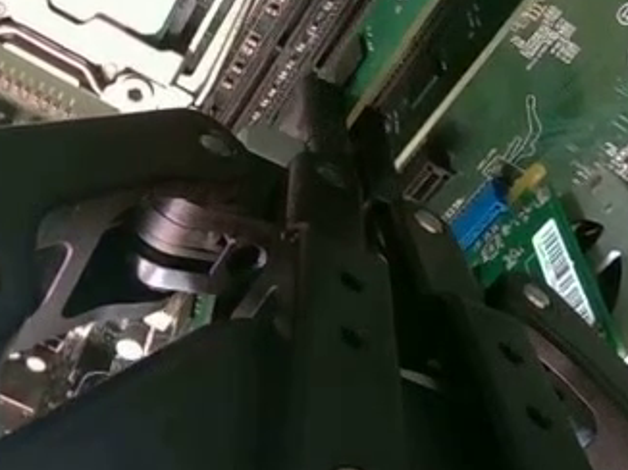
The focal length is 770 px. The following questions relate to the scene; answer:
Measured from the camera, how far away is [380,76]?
155 mm

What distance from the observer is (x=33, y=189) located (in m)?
0.089

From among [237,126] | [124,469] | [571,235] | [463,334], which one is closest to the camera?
[124,469]

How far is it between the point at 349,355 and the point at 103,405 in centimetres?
2.7

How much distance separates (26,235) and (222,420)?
29mm

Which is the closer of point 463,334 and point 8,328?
point 8,328

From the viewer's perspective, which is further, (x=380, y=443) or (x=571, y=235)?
(x=571, y=235)

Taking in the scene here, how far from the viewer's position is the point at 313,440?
0.071 metres

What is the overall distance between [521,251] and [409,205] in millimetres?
50

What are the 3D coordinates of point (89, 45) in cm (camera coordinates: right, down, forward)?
(-5.3, -4.5, 17.5)

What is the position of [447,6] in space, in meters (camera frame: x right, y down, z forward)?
(0.029, -0.050, 0.166)

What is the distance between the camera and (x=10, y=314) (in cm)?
7.3

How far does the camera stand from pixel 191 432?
7.4 centimetres

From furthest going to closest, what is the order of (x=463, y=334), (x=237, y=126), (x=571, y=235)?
(x=237, y=126)
(x=571, y=235)
(x=463, y=334)

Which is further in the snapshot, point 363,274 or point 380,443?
point 363,274

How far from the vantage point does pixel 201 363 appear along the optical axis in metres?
0.082

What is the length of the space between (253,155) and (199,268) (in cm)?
2.3

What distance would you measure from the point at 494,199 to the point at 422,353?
0.095 m

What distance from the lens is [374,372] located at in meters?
0.083

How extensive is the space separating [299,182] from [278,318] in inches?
1.35

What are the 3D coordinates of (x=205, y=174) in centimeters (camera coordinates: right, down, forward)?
(-1.6, -0.9, 11.2)

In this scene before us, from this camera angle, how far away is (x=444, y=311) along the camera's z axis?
0.345ft

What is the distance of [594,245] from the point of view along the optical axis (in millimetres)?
160
